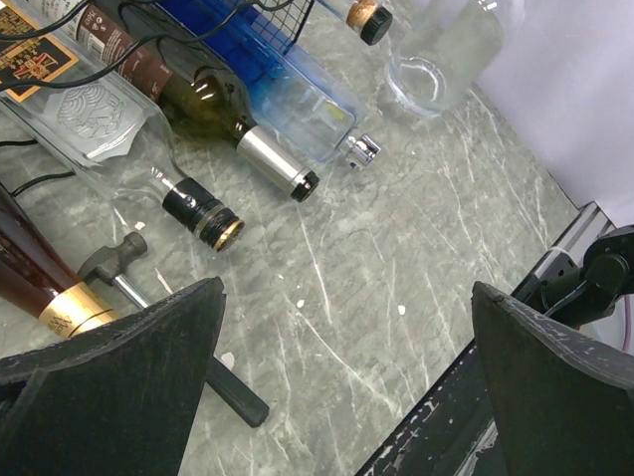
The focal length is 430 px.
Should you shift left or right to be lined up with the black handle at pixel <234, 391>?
The black handle at pixel <234, 391>? left.
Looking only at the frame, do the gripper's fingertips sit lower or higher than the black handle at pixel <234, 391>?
The gripper's fingertips are higher in the frame.
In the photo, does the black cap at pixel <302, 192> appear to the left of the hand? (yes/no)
yes
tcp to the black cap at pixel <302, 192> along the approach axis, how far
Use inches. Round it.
That'd be 7in.
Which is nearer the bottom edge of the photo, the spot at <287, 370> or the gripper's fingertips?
The spot at <287, 370> is nearer the bottom of the photo than the gripper's fingertips.
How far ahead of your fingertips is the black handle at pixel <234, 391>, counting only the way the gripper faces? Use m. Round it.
Around 0.03m forward.
